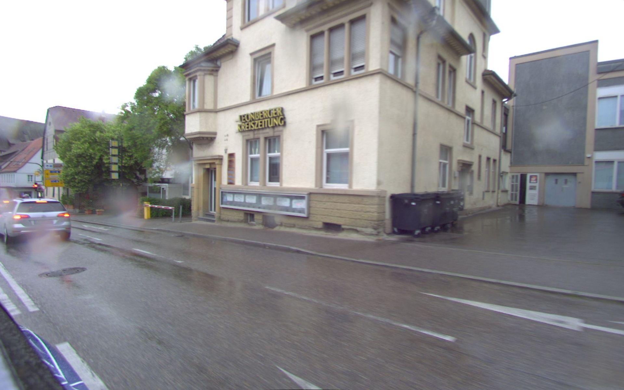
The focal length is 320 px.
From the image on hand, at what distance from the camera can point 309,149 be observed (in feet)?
37.5

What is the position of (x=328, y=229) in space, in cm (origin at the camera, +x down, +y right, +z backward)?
(120, 72, -1108)

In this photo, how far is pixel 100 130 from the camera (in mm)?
34225

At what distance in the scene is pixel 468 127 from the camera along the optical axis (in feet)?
54.0

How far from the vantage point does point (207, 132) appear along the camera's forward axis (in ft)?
50.7

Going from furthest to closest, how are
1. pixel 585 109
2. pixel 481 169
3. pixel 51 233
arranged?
pixel 585 109 > pixel 481 169 > pixel 51 233

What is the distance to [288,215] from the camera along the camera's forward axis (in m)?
12.1

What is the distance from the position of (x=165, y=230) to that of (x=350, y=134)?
9.09 metres

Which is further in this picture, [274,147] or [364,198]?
[274,147]

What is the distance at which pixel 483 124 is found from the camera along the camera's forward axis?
56.7 feet

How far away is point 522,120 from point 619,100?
4802 mm

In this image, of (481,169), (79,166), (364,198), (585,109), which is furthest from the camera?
(79,166)

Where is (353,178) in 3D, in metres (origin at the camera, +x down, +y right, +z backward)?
(-0.46, 1.45, -10.16)

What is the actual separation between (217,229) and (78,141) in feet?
96.3

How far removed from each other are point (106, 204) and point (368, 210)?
33613 millimetres

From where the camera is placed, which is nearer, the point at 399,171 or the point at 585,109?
the point at 399,171

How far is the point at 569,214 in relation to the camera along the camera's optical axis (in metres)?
20.8

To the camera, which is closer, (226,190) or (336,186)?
(336,186)

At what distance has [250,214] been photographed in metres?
14.2

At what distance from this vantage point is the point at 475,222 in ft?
55.7

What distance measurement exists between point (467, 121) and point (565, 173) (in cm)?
1037

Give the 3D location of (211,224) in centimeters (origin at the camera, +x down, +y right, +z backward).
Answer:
(137, -439, -1483)

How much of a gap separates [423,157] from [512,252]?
5.37m
